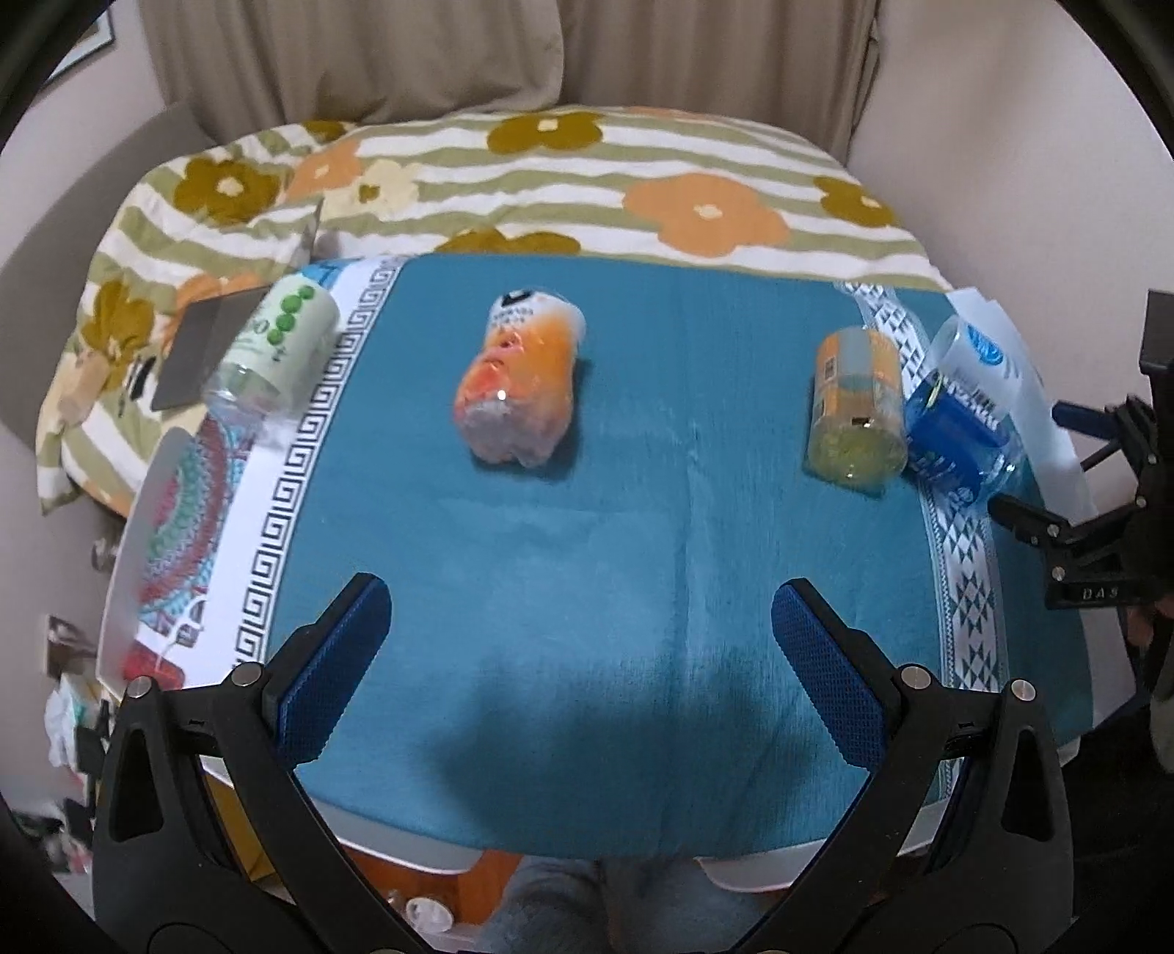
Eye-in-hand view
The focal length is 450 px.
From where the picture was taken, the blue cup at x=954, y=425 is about 198 millimeters away.
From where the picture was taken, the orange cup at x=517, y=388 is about 206 millimeters away.
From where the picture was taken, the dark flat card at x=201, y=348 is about 541 millimeters away.
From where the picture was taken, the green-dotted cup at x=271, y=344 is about 231 millimeters away.
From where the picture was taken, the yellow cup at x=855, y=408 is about 205 millimeters away.
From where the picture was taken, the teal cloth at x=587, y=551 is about 225 millimeters away.
